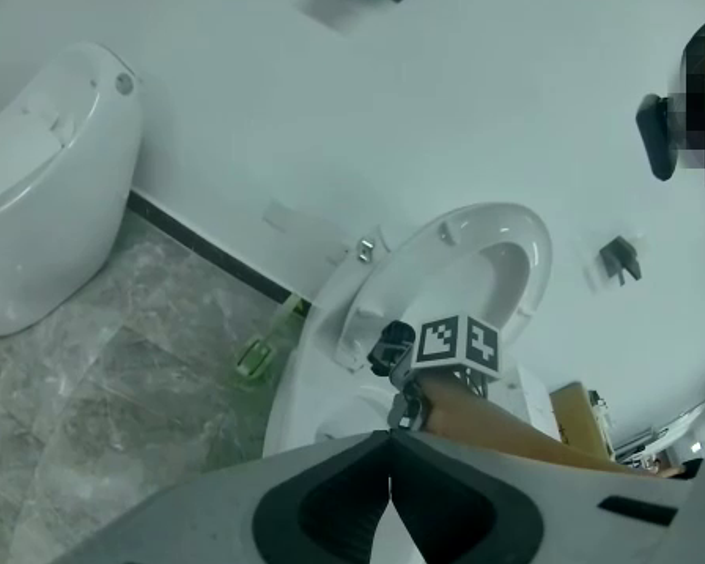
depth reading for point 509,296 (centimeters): 42.0
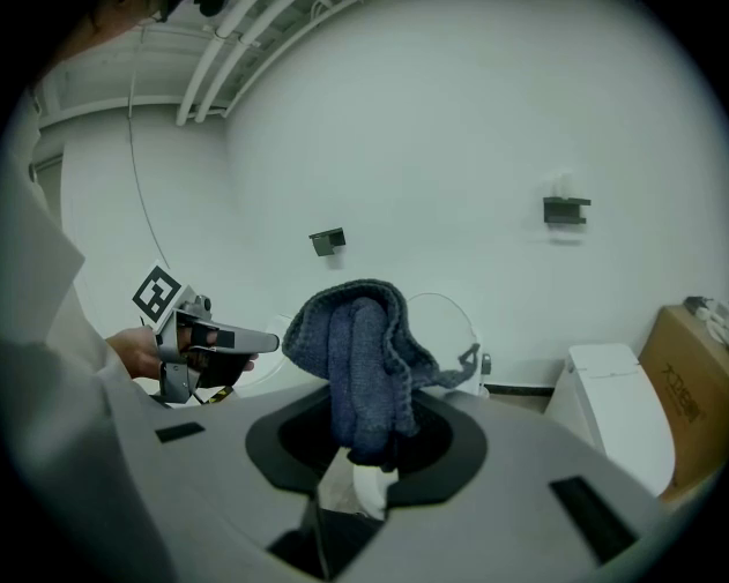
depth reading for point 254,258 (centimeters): 148.2
